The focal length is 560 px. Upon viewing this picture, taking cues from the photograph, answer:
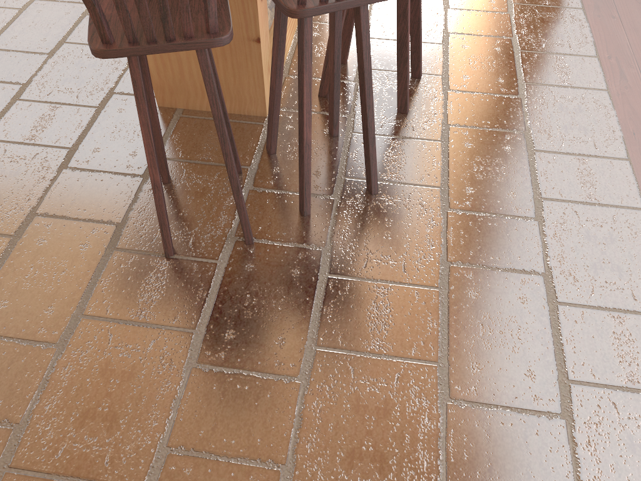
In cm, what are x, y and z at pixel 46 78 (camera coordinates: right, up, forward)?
(-139, 82, 282)

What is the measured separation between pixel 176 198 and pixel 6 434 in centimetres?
104

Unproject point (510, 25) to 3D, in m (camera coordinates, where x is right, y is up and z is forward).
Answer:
(1.08, 1.22, 3.16)

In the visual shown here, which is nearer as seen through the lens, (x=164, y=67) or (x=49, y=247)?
(x=49, y=247)

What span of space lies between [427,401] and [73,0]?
310 centimetres

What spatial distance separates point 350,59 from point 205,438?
207 cm

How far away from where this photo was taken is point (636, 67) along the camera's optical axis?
2.90 metres

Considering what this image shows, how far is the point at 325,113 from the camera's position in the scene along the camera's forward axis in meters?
2.64

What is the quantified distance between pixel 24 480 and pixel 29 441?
0.37 feet

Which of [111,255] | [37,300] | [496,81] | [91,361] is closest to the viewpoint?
[91,361]

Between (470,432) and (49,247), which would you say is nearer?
(470,432)

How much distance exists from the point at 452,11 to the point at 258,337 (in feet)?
7.83

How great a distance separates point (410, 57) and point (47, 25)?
2057 mm

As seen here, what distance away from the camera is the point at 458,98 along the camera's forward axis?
273cm

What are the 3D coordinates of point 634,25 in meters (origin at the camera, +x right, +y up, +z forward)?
(1.79, 1.23, 3.17)

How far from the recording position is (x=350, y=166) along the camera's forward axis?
7.90ft

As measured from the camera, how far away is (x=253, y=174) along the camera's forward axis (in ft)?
7.80

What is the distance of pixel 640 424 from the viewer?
5.53ft

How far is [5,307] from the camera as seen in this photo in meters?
1.94

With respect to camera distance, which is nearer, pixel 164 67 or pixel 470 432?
pixel 470 432

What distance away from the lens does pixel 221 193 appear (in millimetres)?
2302

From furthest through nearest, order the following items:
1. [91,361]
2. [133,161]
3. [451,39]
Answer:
[451,39], [133,161], [91,361]

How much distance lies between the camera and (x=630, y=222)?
2.21m
